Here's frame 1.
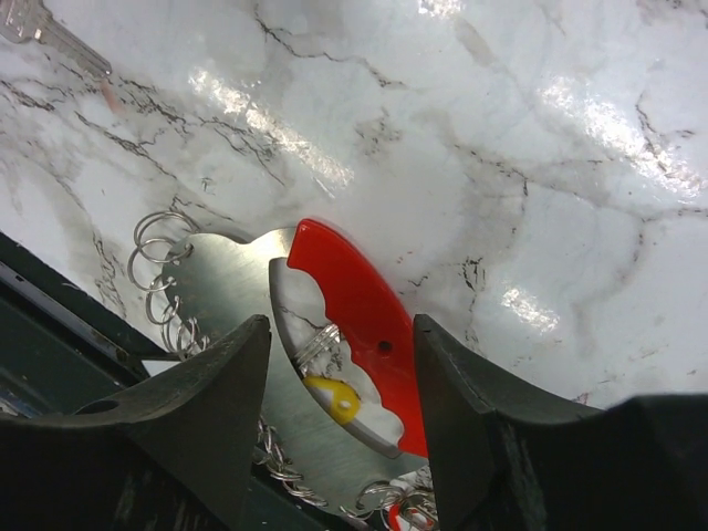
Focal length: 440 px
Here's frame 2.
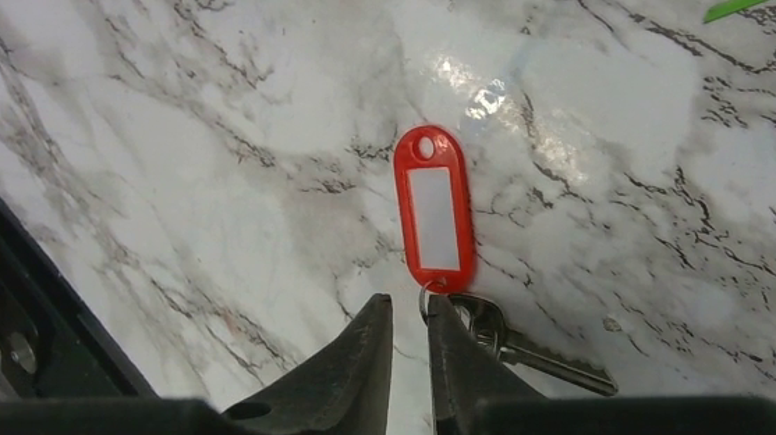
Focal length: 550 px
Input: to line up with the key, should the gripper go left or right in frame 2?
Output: right
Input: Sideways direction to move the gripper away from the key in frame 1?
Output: right
